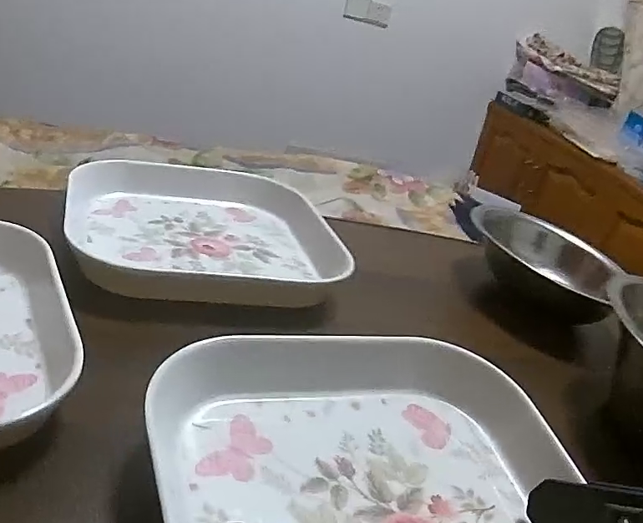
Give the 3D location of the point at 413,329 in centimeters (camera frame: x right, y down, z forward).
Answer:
(4.9, 3.5, 32.9)

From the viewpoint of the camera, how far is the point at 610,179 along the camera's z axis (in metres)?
1.738

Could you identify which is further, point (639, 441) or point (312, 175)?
point (312, 175)

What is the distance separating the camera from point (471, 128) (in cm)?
241.0

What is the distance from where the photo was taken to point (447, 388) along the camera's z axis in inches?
9.52

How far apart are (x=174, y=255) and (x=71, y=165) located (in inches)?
37.23

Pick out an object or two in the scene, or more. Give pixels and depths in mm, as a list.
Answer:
- wooden cabinet (638, 226): 1610 mm
- flowered cover (28, 143): 1200 mm

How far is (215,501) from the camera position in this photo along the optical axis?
175mm

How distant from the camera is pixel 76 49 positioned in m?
1.868

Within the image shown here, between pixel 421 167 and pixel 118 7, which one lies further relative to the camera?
pixel 421 167

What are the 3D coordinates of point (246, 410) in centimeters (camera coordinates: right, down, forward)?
(-2.6, 5.3, 21.6)

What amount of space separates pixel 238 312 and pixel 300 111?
1.992 m

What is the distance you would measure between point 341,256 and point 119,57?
1852 millimetres

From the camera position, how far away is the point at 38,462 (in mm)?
174

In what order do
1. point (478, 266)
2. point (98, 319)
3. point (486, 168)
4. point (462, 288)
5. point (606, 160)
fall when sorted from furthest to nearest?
1. point (486, 168)
2. point (606, 160)
3. point (478, 266)
4. point (462, 288)
5. point (98, 319)

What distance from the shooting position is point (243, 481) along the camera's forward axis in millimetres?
186

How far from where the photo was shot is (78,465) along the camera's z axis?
17.9 cm

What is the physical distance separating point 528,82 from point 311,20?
822mm
